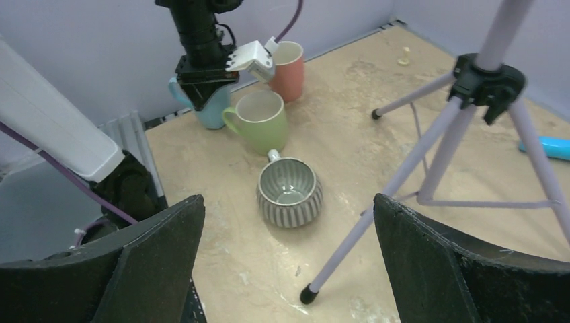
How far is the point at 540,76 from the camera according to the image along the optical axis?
1.842 ft

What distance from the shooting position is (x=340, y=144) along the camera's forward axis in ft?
1.819

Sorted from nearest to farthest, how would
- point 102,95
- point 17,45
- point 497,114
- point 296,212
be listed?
point 497,114, point 296,212, point 17,45, point 102,95

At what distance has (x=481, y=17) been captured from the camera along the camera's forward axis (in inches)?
24.32

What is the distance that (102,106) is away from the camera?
622 millimetres

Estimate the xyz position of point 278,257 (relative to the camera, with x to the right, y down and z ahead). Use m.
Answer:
(-0.018, 0.137, 0.435)

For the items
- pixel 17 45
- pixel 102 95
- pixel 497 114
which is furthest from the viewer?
pixel 102 95

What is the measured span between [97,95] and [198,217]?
24.17 inches

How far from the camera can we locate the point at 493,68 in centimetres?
24.2

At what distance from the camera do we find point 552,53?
0.532 m

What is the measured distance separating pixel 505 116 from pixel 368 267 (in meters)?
0.409

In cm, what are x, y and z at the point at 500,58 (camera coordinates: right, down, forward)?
(17.1, -8.8, 23.5)

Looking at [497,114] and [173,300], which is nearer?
[173,300]

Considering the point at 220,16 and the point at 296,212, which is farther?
the point at 220,16

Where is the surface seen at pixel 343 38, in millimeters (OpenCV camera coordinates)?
(150, -357, 815)

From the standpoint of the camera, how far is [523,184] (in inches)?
18.28

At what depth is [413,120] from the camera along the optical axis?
0.570m

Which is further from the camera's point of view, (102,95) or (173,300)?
(102,95)

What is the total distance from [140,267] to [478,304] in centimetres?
9.0

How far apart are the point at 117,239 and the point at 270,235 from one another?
0.381 metres

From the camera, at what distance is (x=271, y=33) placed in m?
0.700

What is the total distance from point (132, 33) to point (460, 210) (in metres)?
0.663

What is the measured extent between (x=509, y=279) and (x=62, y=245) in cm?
60.6
